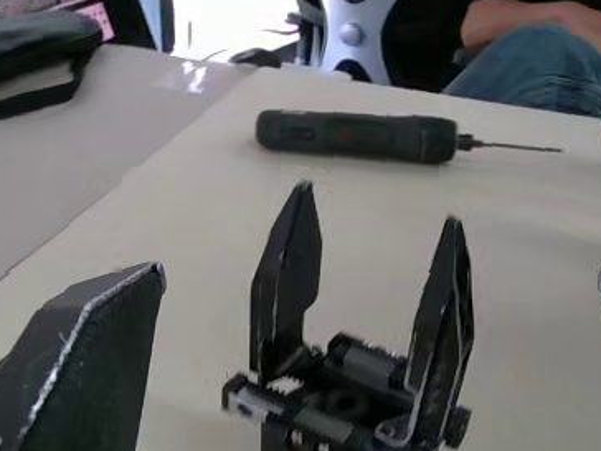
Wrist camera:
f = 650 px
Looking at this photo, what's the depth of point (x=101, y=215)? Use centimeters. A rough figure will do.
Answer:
~46 centimetres
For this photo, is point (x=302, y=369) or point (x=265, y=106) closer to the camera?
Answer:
Point (x=302, y=369)
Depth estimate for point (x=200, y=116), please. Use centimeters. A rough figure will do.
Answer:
~64 centimetres
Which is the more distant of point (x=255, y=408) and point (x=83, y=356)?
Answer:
Point (x=255, y=408)
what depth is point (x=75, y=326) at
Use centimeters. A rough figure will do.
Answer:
~7 centimetres
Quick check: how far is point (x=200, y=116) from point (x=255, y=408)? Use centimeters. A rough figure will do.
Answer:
~45 centimetres
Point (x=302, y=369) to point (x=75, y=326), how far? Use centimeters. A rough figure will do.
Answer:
~17 centimetres
